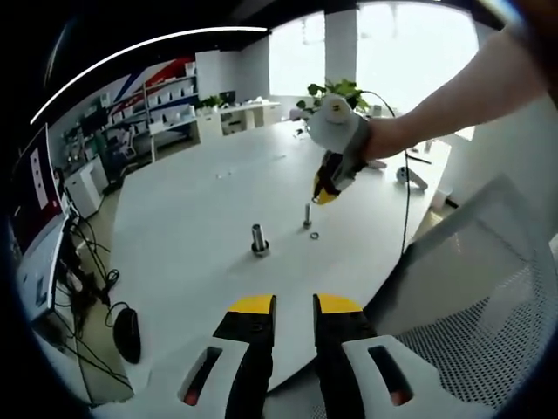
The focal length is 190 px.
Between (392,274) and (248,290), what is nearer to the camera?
(248,290)

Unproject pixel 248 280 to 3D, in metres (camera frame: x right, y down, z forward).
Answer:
(-0.076, 0.116, 0.300)

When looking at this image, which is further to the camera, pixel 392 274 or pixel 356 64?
pixel 356 64

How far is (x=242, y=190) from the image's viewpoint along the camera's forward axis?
1.735 feet

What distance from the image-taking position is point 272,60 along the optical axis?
3.182 metres

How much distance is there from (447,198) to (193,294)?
2703 mm

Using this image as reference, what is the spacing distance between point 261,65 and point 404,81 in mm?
3495

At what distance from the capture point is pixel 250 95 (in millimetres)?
4236

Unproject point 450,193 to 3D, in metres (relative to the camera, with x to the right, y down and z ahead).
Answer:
(1.982, -0.250, 1.690)

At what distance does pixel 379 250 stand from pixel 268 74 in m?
4.688

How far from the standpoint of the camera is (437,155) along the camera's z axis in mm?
895

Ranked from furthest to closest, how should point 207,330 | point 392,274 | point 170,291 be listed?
point 392,274
point 170,291
point 207,330

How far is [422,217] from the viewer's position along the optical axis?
42.3 cm

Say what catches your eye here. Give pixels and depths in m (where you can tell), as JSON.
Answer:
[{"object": "loose washer", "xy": [315, 236], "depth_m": 0.382}, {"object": "monitor", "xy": [39, 188]}, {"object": "thin stud", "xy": [307, 216], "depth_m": 0.391}, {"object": "thick stud", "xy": [259, 239], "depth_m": 0.319}, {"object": "potted plant", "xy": [336, 92]}, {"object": "round white table", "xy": [200, 209], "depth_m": 0.459}]

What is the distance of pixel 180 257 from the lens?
33.3 centimetres

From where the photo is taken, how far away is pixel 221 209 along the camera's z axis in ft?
1.510

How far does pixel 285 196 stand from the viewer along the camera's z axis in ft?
1.632

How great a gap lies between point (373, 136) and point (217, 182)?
50.5 centimetres
